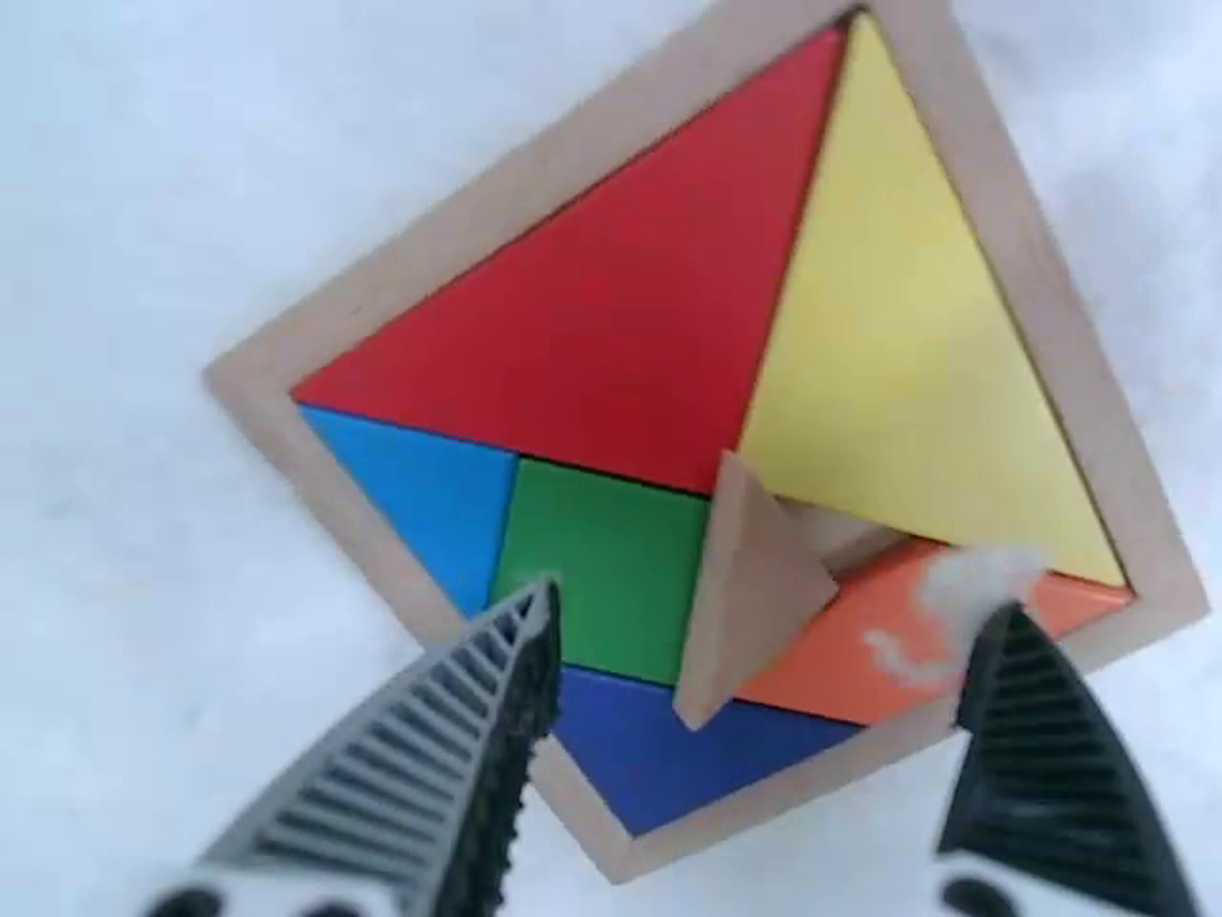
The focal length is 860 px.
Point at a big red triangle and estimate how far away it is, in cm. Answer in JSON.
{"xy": [600, 344], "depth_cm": 13.0}
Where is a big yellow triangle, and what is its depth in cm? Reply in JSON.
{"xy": [902, 415], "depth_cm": 13.5}
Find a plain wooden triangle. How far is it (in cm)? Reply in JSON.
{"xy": [760, 583], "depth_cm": 14.0}
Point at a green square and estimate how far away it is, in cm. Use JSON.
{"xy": [621, 543], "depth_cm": 14.1}
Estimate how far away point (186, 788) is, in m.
0.170
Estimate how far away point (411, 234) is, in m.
0.128
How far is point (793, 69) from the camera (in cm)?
11.8
